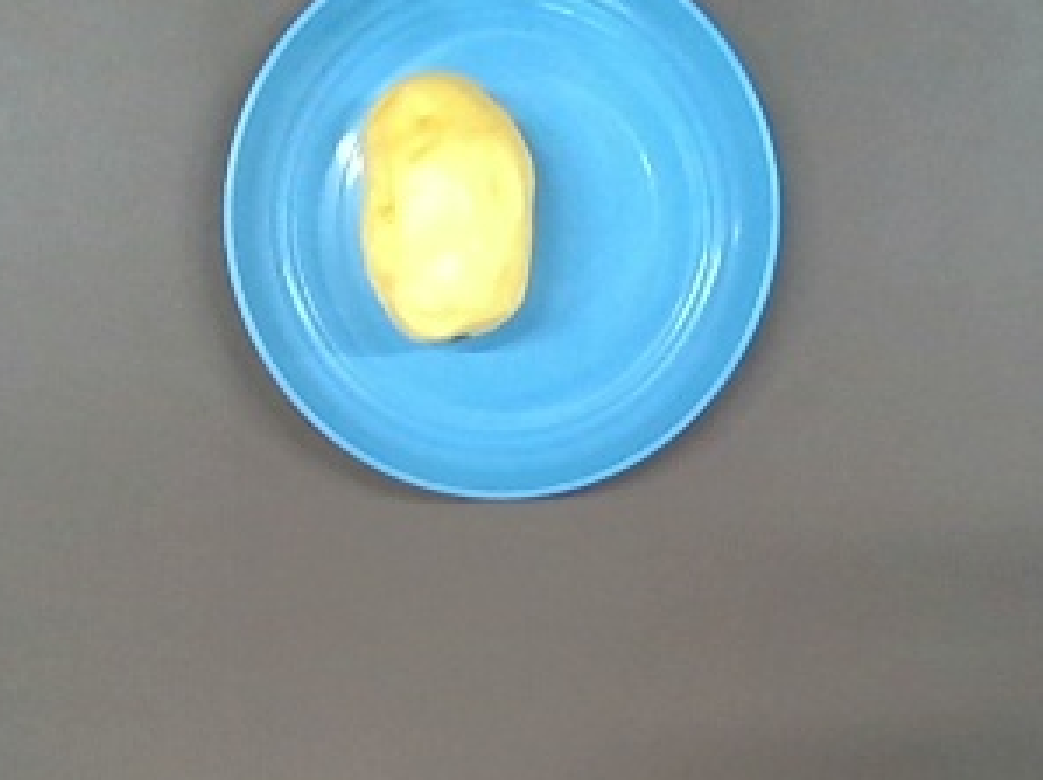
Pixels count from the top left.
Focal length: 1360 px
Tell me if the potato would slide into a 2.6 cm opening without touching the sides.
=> no
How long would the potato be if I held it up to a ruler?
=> approx. 9.0 cm
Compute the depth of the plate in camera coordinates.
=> approx. 51.1 cm
